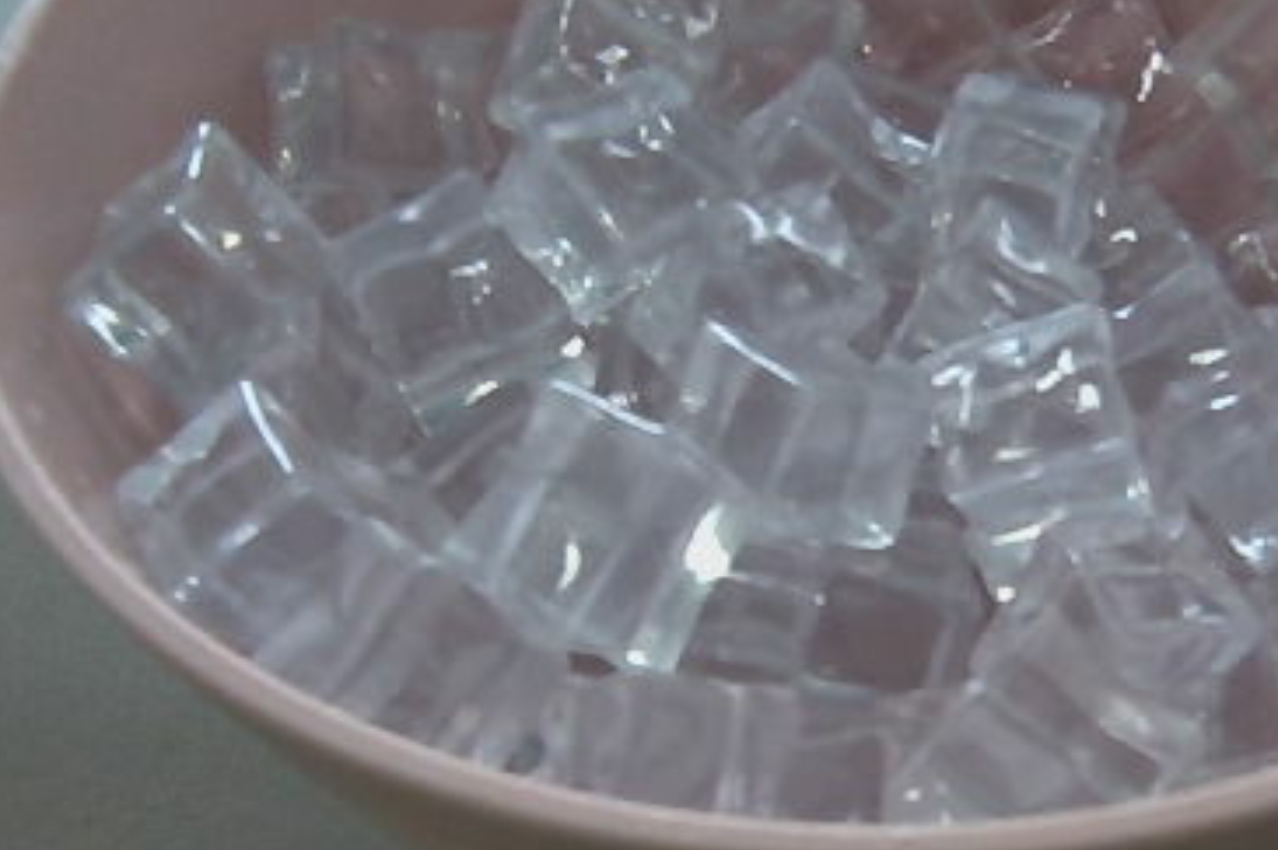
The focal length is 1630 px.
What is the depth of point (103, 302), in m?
0.182
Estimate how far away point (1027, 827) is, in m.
0.129
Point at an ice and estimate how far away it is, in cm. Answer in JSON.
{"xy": [372, 106], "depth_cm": 22.1}
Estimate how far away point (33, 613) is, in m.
0.268
